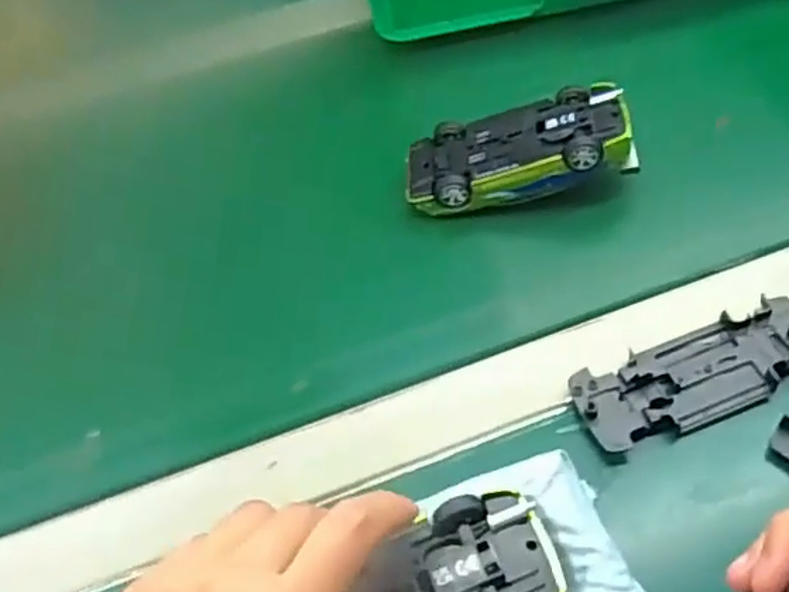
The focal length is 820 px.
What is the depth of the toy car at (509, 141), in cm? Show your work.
Edge pixels: (405, 190), (633, 124)
Actual size ≈ 13.8 cm
Size in the image = √((633 − 405)² + (190 − 124)²) = 237 px
Depth = focal length × actual size / size in the image = 820 × 13.8 / 237 = 47.7 cm
